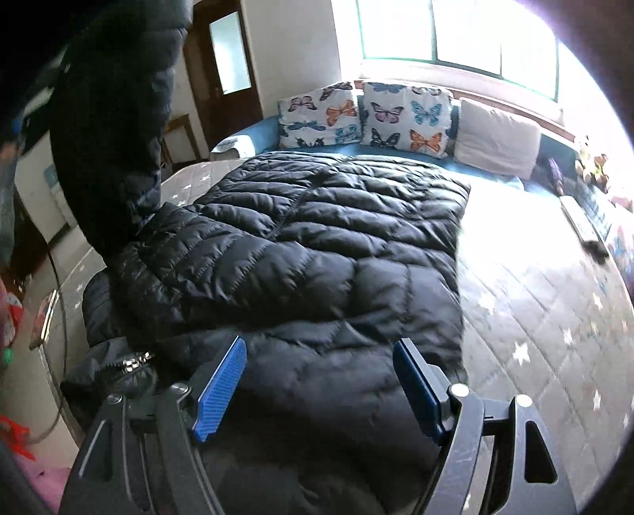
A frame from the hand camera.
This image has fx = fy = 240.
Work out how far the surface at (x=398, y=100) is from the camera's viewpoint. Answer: approximately 1379 mm
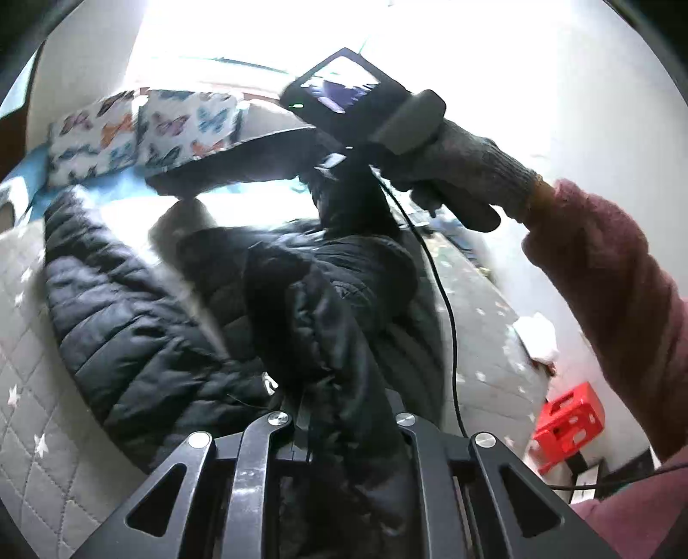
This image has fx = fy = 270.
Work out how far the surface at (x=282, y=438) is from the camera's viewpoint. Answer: approximately 75 mm
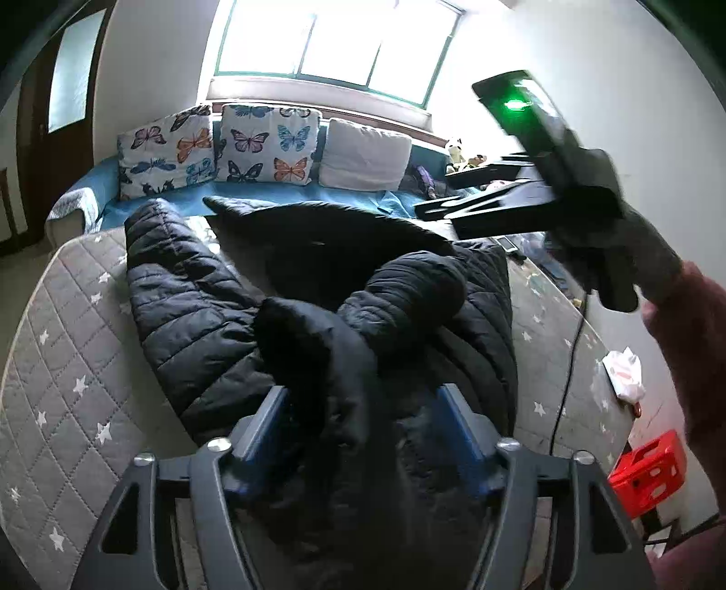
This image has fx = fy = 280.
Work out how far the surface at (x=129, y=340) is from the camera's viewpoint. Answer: approximately 301 mm
